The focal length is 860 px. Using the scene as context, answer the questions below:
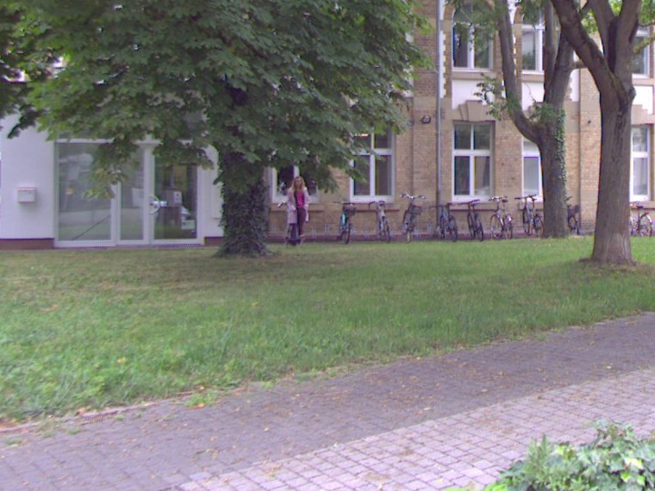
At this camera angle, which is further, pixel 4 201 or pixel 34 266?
pixel 4 201

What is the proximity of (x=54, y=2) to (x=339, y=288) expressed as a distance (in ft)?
14.8

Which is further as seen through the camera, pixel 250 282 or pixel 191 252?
pixel 191 252

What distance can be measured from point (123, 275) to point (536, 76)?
48.6 feet

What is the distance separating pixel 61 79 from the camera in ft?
35.9

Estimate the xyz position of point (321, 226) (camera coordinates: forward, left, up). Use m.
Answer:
(23.95, 0.08, 0.51)

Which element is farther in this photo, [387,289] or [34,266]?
[34,266]

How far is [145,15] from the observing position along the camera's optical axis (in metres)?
10.2

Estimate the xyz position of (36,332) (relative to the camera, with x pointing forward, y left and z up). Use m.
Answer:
(7.72, 2.33, -0.67)

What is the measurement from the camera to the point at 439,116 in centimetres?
2389

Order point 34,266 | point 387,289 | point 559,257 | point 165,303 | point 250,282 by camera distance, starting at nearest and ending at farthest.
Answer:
point 165,303
point 387,289
point 250,282
point 559,257
point 34,266

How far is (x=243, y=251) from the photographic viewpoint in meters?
16.4

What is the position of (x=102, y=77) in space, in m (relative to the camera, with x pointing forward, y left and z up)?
(9.90, 2.40, 1.79)

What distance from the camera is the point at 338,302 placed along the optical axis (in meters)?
9.43

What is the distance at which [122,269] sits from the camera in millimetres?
15070

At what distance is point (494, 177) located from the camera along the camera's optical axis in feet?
79.8

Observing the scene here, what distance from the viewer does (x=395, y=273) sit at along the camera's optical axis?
11.8 m

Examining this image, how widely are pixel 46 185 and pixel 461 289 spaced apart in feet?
46.1

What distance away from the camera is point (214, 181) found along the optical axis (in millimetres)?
11382

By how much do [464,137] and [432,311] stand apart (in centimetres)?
1989

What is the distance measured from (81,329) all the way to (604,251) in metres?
6.90

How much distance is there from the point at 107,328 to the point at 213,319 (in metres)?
0.94

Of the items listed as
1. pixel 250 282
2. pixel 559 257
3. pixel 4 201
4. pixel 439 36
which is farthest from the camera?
pixel 439 36
